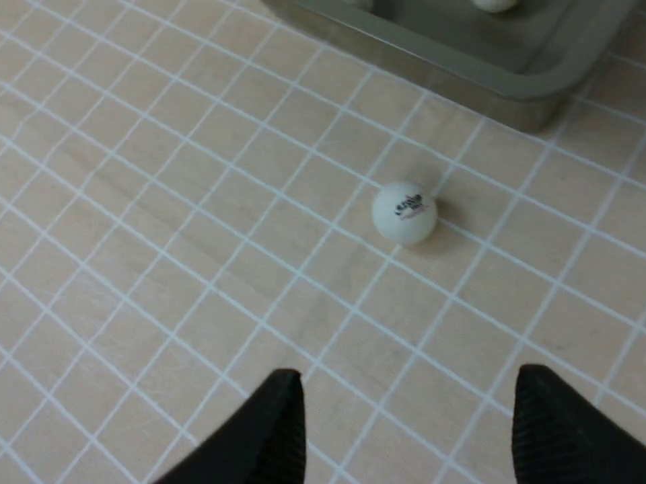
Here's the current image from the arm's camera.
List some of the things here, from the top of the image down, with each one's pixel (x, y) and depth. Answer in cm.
1. gray plastic tray: [514, 67], 42.4 cm
2. white ball: [404, 213], 35.9 cm

